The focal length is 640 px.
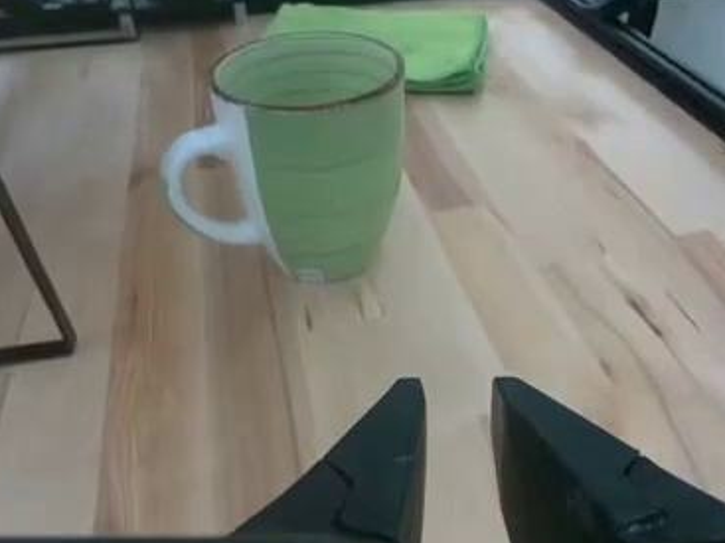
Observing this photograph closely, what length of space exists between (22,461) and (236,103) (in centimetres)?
16.9

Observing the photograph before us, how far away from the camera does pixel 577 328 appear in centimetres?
30.6

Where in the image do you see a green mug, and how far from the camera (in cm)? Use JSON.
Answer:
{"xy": [309, 153], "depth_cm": 27.5}

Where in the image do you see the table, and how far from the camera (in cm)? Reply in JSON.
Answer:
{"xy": [650, 307], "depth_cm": 31.6}

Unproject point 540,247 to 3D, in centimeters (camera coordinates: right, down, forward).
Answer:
(10.0, -1.3, 35.6)

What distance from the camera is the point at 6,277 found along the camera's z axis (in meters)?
0.354

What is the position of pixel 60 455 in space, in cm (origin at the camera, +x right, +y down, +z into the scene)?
(-12.3, 7.5, 26.4)

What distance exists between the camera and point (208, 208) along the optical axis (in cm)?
39.7

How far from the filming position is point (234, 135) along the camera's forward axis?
0.916 feet

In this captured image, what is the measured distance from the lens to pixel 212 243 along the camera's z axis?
36.9 cm

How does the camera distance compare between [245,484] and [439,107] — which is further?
[439,107]

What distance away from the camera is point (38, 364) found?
30.4 cm

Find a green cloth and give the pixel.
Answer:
[403, 42]

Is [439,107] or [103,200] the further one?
[439,107]

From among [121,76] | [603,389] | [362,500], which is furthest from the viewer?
[121,76]

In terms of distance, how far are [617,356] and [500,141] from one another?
8.01 inches

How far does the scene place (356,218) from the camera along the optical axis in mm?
305

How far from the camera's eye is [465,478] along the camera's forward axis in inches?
9.73

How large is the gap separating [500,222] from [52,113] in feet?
1.163

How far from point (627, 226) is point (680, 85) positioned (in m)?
0.189
